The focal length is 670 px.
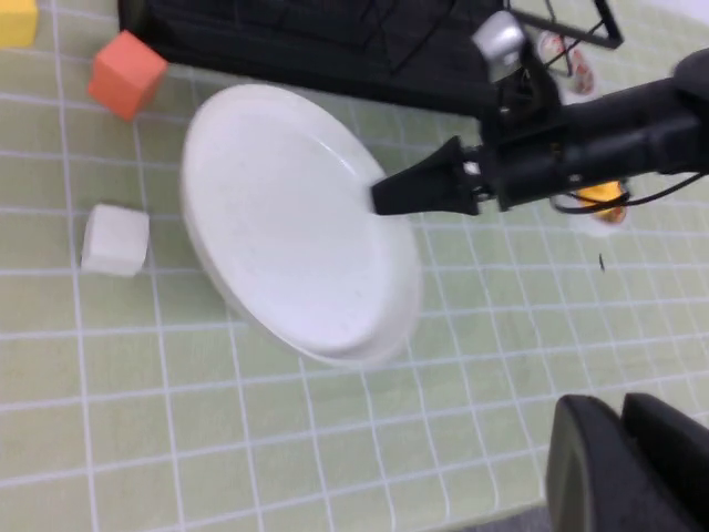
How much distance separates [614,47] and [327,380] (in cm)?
41.0

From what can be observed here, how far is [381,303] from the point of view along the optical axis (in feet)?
1.53

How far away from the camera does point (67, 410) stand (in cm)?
39.7

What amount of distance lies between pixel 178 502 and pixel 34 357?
0.12 m

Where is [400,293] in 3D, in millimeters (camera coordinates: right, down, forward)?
(35, 13, 473)

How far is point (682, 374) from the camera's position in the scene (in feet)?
2.23

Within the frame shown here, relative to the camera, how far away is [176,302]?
1.507ft

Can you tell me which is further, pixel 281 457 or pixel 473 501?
pixel 473 501

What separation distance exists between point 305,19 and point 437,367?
330 millimetres

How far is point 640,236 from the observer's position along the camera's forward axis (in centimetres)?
75.2

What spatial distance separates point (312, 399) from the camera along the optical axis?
47.5 centimetres

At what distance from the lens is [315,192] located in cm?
47.5

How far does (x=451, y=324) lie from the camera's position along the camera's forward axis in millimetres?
567

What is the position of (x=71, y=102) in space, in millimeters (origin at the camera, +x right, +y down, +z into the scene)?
(-202, -125, 487)

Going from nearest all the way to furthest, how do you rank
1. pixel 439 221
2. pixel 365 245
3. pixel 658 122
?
pixel 658 122 < pixel 365 245 < pixel 439 221

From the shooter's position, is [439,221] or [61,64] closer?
[61,64]

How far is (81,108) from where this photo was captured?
1.605 feet

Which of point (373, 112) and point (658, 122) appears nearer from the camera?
point (658, 122)

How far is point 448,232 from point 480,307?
0.08 metres

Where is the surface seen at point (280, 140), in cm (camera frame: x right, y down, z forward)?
(-4.9, -9.6, 47.2)

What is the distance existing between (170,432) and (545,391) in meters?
0.32

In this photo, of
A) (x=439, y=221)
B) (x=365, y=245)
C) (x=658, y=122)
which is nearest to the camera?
(x=658, y=122)

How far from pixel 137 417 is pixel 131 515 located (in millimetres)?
57
